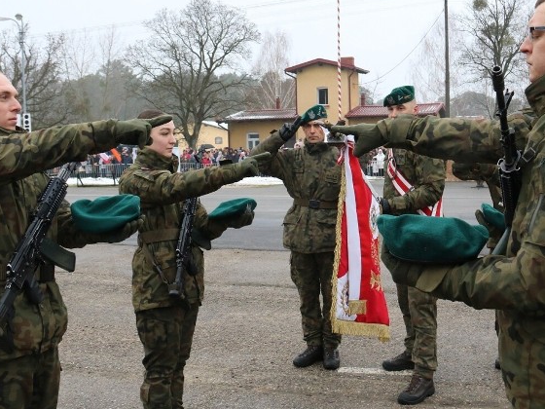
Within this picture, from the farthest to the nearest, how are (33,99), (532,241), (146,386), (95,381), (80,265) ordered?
(33,99), (80,265), (95,381), (146,386), (532,241)

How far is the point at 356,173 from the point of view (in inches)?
207

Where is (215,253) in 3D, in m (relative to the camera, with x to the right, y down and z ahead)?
(-0.92, 0.80, 10.89)

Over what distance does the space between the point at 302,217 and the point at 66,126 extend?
318 centimetres

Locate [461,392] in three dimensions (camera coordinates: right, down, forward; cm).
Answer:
(142, 141, 490)

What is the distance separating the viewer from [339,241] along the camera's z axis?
17.5 feet

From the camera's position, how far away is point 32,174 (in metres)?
3.18

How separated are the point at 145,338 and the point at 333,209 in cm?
227

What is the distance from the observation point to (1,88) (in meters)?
3.22

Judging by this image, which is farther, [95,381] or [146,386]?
[95,381]

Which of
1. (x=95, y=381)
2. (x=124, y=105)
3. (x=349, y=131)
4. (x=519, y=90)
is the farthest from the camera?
(x=124, y=105)

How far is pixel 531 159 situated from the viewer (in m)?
2.21

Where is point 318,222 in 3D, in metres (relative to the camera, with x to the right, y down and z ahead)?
(0.40, 0.16, 5.75)

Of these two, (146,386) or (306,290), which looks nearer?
(146,386)

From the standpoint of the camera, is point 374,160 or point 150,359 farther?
point 374,160

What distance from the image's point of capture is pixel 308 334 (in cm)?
579

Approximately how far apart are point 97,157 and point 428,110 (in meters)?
20.2

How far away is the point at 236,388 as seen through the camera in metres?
5.20

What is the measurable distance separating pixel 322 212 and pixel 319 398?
1.61 m

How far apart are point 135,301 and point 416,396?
6.95 feet

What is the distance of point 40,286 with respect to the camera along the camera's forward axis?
3278 mm

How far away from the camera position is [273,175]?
6.08 m

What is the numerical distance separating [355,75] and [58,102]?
23.4m
